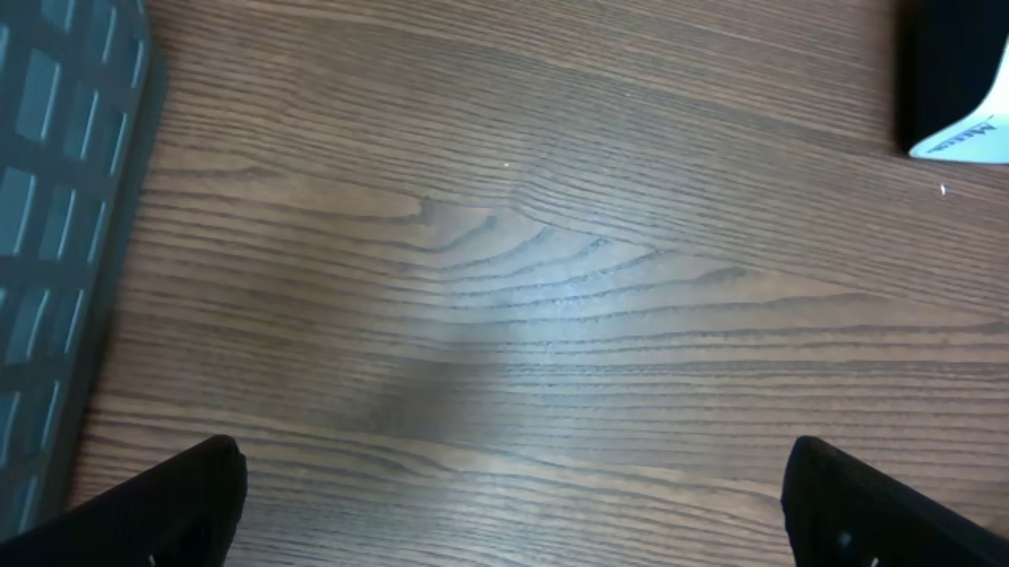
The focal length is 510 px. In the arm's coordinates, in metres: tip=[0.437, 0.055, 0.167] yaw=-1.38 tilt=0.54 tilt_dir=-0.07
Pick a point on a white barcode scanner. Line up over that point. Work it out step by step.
White barcode scanner: at (957, 125)
Going straight down, the gripper lands at: (453, 371)
Gap right in the image ≈ 0.264 m
Gap up in the image ≈ 0.131 m
Image right, in the arm's axes = (cos(yaw), sin(yaw)) = (cos(-1.38), sin(-1.38)) = (0.190, -0.982)
Image up, in the arm's axes = (-sin(yaw), cos(yaw)) = (0.982, 0.190)
Move = gap right · image right + gap up · image up = 0.264 · (0.190, -0.982) + 0.131 · (0.982, 0.190) = (0.179, -0.234) m
New position = tip + move = (0.437, 0.055) + (0.179, -0.234) = (0.616, -0.179) m
Length of the move = √(0.179² + (-0.234)²) = 0.295 m
Already lined up (within 0.02 m)? 0.295 ≥ 0.02, so no
